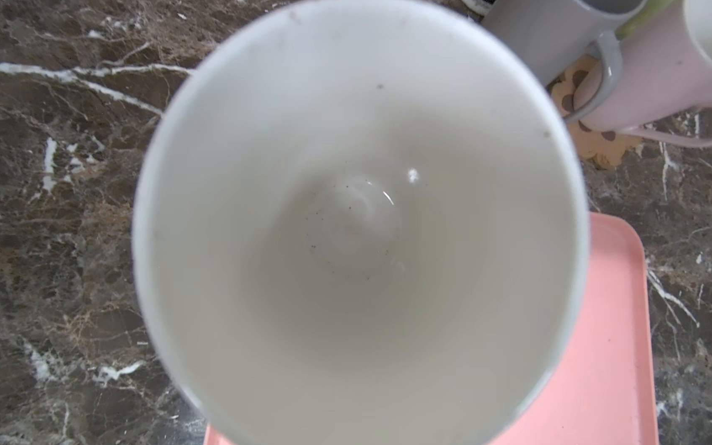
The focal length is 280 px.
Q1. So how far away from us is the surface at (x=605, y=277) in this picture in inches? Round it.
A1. 11 in

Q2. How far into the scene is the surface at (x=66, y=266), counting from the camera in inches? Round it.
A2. 8 in

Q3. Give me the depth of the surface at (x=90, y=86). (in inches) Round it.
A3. 9 in

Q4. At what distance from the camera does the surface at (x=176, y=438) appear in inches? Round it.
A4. 8 in

